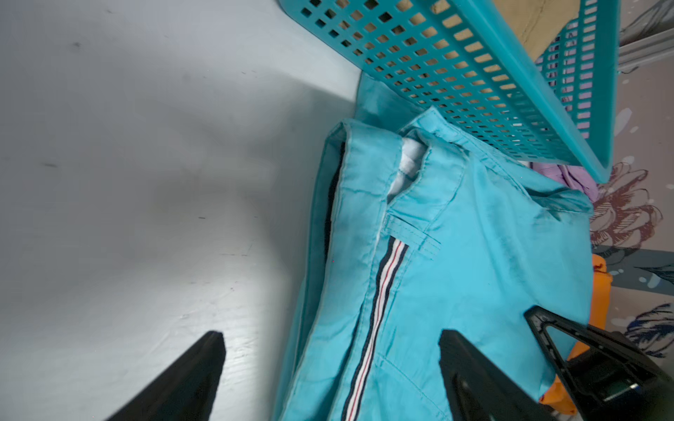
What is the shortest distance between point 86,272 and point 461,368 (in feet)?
0.542

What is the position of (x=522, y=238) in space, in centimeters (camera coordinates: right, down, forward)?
(17.2, 2.7, 21.5)

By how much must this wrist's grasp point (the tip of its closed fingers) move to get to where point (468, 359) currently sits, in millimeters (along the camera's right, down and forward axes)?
(44, -3, -18)

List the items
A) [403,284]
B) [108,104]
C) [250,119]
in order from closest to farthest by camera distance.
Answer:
[108,104]
[250,119]
[403,284]

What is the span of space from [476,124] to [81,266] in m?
0.269

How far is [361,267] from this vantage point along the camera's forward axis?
130 millimetres

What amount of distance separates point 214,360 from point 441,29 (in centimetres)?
17.4

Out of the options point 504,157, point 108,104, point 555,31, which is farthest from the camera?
point 555,31

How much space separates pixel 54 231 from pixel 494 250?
0.290m

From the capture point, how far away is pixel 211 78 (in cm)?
13.7

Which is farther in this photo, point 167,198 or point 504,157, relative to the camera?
point 504,157

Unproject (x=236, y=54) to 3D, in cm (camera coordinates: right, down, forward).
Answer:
(-5.9, -8.6, 14.3)

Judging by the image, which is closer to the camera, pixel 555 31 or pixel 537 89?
pixel 537 89

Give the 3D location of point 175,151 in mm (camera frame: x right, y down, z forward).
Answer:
(-87, -28, 129)

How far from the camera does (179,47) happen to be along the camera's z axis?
12.9 centimetres

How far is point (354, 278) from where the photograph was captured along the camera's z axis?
0.129 metres

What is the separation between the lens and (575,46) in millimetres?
248

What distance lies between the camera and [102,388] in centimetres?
11.4

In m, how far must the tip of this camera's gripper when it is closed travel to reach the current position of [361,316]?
0.058

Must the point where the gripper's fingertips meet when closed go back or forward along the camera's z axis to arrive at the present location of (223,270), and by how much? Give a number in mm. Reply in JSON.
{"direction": "forward", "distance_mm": 47}

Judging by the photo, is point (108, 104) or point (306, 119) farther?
point (306, 119)

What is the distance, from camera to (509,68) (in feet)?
0.391

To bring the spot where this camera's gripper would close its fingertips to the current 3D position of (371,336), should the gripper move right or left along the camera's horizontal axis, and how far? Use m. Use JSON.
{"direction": "right", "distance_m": 0.025}

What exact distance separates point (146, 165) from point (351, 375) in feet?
0.535

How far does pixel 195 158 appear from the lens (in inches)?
5.27

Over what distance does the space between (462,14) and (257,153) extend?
4.91 inches

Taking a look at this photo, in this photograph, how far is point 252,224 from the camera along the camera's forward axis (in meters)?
0.151
